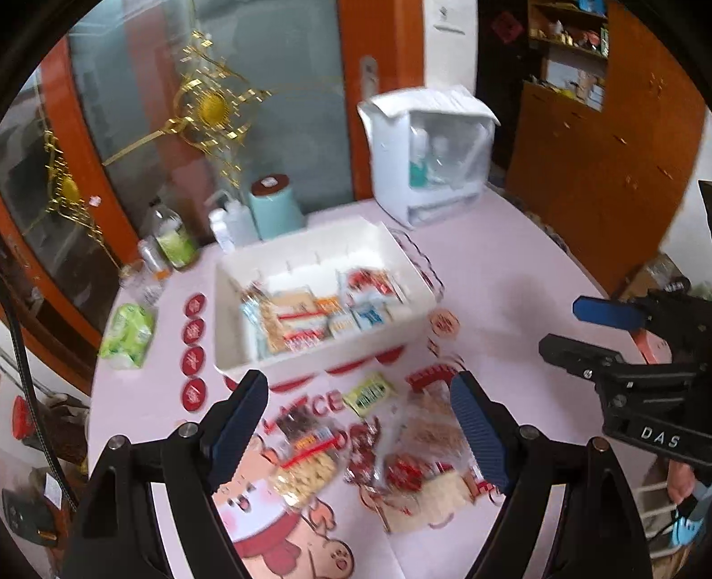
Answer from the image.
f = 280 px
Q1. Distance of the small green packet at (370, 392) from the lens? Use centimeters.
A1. The distance between the lens and the small green packet at (370, 392) is 36.3 cm.

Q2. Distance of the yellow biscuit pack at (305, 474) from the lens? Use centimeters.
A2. The distance between the lens and the yellow biscuit pack at (305, 474) is 28.0 cm.

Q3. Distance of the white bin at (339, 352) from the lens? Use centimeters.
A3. The distance between the lens and the white bin at (339, 352) is 36.6 cm.

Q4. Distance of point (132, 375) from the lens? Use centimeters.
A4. The distance between the lens and point (132, 375) is 40.2 cm.

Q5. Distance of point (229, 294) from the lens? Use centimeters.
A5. The distance between the lens and point (229, 294) is 47.2 cm.

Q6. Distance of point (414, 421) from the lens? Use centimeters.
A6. The distance between the lens and point (414, 421) is 30.8 cm.

